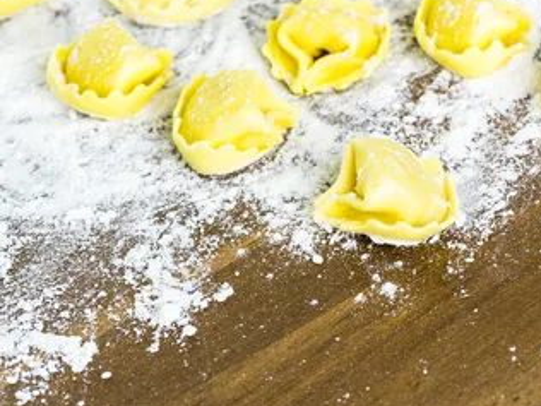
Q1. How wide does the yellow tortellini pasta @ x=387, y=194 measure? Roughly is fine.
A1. It's about 3 cm across.

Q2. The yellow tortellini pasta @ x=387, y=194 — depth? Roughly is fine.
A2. 36 cm or so.

